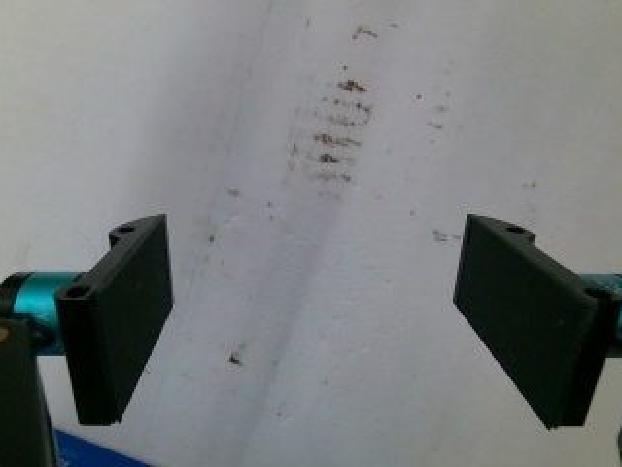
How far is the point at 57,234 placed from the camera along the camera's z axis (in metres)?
0.259

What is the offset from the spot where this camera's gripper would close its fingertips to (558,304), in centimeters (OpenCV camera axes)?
(4.2, 0.5, -3.7)

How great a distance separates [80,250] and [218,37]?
0.523 ft

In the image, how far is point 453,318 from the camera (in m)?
0.257

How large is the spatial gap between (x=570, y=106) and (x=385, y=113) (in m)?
0.106

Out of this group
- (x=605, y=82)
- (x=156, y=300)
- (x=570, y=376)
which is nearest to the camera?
(x=570, y=376)

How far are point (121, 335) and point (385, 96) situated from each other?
0.221m

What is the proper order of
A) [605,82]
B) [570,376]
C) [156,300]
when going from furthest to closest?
[605,82]
[156,300]
[570,376]

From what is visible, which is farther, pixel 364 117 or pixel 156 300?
pixel 364 117

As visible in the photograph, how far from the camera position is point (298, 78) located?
0.840ft

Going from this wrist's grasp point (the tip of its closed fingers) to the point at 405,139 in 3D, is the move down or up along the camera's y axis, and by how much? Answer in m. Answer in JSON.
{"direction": "up", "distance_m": 0.064}

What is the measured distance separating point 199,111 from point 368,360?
0.184m

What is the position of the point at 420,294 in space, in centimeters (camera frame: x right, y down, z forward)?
(6.5, 3.6, 25.7)

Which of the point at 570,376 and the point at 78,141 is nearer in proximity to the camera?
the point at 570,376

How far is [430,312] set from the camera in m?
0.257

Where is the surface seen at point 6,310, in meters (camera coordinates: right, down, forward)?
(-0.054, 0.014, 0.071)

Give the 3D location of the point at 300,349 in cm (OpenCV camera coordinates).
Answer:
(-0.7, 7.0, 25.8)

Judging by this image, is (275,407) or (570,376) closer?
(570,376)

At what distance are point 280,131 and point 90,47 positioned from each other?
0.441ft

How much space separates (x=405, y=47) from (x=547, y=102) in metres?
0.088

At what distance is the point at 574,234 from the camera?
25.6cm

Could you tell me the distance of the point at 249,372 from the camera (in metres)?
0.258

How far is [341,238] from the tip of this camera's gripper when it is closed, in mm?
144

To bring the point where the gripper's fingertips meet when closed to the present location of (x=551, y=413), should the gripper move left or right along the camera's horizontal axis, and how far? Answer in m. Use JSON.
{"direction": "right", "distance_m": 0.042}

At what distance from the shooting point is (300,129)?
256 millimetres

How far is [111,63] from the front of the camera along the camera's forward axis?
0.844ft

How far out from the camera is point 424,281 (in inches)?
10.10
